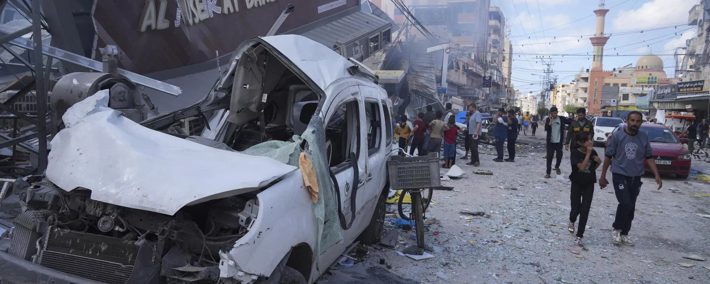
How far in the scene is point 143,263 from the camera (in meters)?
2.41

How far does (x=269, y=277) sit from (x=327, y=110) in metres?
1.40

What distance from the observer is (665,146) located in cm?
1248

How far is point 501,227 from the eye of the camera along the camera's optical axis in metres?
6.89

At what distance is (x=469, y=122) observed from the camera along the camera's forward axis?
1355 centimetres

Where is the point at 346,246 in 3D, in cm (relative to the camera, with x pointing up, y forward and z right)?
(-95, 418, -8)

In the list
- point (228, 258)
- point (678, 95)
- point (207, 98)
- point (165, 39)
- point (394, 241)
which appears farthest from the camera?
point (678, 95)

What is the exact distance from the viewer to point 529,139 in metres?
26.2

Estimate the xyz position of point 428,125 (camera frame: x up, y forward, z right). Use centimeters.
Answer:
(43, 1215, 193)

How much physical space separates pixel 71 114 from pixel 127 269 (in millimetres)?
1371

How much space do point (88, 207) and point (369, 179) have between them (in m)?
2.34

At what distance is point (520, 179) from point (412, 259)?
7068 millimetres

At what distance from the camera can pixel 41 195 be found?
9.25ft

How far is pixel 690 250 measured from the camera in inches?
241

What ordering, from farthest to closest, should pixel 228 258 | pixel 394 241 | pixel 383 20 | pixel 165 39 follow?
pixel 383 20
pixel 165 39
pixel 394 241
pixel 228 258

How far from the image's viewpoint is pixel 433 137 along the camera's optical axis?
1184cm

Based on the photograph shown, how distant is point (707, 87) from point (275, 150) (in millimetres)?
36917

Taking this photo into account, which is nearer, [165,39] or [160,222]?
[160,222]

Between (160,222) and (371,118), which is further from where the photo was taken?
(371,118)

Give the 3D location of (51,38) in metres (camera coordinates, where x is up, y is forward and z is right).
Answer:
(1.94, 8.67, -5.69)

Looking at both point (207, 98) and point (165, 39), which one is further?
point (165, 39)

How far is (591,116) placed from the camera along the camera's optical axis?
36.6m

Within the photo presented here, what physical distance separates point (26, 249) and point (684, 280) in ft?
19.7
